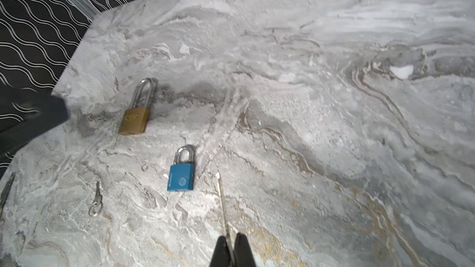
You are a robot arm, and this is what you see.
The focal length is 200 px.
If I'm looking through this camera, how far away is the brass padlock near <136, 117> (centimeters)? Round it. Maybe 36 centimeters.
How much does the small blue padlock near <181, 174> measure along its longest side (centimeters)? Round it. Maybe 7 centimeters.
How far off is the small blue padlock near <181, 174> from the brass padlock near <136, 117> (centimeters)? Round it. approx 16 centimeters
